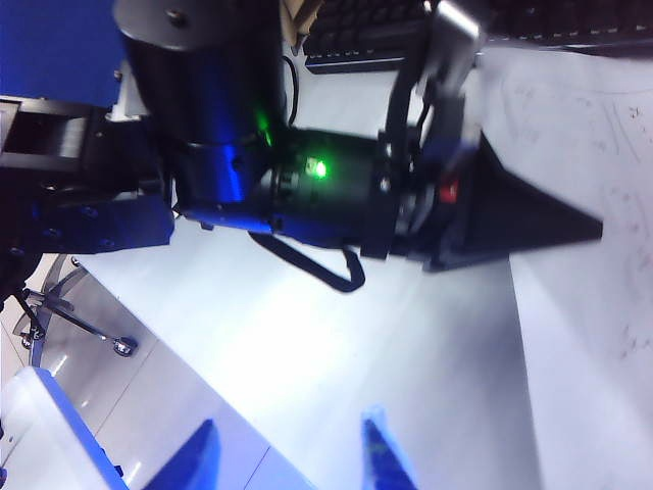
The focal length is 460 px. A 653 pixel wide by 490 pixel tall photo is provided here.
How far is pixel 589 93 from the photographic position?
1.049 feet

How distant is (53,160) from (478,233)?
0.598 ft

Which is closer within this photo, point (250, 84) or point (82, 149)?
point (250, 84)

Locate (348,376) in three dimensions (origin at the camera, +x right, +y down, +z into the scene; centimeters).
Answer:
(1.1, 9.2, 32.1)

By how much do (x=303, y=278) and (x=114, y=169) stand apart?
20.1cm

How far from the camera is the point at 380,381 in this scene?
30.7 centimetres

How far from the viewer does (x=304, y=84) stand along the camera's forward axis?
49.2cm

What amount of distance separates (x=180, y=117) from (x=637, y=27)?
0.937ft

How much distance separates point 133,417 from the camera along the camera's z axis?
4.994 ft

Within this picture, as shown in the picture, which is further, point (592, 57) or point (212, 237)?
point (212, 237)

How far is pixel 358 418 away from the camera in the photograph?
0.304 m

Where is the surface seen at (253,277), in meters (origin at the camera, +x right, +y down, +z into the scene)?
(-0.069, 0.030, 0.408)

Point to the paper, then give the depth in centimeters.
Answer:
(582,338), 25.9 centimeters

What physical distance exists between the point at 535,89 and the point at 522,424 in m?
0.234

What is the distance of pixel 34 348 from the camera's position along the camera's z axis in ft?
6.029

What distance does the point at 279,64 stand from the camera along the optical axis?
0.612 feet

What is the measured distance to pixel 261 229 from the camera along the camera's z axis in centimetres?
22.5

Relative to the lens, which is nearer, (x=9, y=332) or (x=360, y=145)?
(x=360, y=145)
